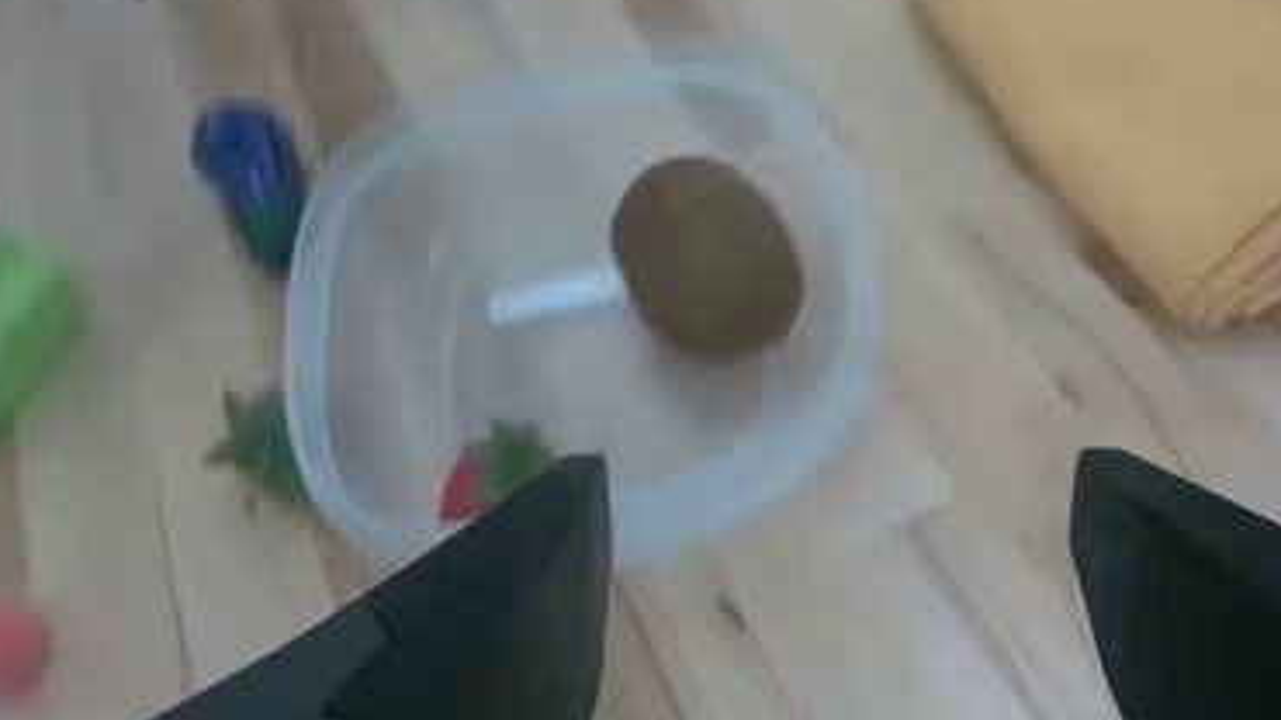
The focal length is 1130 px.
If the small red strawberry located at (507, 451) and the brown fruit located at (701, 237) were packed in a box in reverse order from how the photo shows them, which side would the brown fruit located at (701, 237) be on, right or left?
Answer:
left
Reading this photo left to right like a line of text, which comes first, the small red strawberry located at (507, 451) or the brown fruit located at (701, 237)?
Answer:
the small red strawberry
